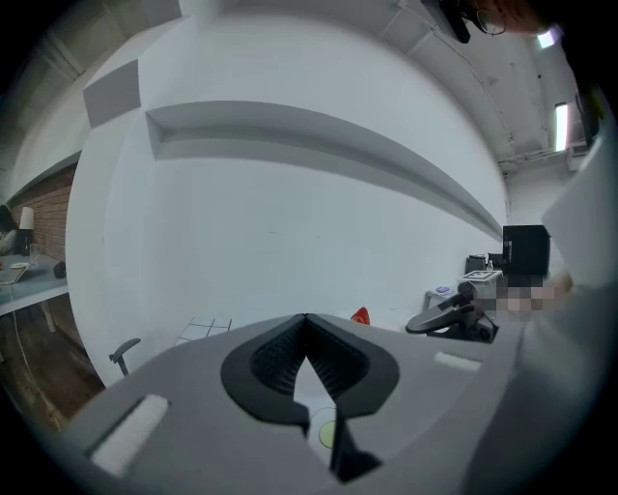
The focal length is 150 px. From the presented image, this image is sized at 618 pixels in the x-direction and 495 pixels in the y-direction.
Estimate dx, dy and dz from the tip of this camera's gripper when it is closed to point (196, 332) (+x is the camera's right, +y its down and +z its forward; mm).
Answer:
(-296, 168, 178)

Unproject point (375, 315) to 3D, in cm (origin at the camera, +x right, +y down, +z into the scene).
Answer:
(25.2, 26.2, 49.1)

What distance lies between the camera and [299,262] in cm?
57.0

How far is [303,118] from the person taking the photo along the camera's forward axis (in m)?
0.441

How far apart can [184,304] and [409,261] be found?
3.685 feet

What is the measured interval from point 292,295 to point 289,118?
0.691 metres

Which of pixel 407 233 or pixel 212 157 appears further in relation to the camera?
pixel 407 233

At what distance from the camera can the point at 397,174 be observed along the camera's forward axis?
698 millimetres

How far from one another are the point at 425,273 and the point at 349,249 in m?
0.625

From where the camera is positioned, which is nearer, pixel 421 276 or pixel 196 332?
pixel 196 332

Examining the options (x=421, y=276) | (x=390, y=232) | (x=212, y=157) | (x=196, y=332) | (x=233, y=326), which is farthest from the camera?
(x=421, y=276)

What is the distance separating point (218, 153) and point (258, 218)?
320 millimetres

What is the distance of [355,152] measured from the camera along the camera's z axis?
62.1cm

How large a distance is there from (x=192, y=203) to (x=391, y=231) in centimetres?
90.3

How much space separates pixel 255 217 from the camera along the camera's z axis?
0.520m

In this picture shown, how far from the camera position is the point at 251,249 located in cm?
52.0

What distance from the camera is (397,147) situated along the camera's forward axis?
20.92 inches

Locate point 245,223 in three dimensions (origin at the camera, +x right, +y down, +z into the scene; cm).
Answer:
(-23.2, -8.3, 51.2)

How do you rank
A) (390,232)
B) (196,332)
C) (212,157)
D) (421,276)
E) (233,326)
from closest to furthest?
(196,332)
(233,326)
(212,157)
(390,232)
(421,276)

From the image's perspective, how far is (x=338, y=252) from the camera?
61.2cm

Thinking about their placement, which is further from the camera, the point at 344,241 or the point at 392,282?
the point at 392,282

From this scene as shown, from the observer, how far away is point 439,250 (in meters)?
0.833

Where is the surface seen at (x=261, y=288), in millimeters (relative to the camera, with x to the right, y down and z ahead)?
(-181, 163, 534)

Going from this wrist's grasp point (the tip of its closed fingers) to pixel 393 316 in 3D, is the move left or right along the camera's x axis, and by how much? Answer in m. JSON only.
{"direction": "right", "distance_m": 0.317}

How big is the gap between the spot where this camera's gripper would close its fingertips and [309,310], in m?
0.521

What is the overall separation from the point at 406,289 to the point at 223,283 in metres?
0.933

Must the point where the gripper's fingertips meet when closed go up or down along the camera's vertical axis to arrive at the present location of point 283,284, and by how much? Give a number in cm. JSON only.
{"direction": "down", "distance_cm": 9.8}
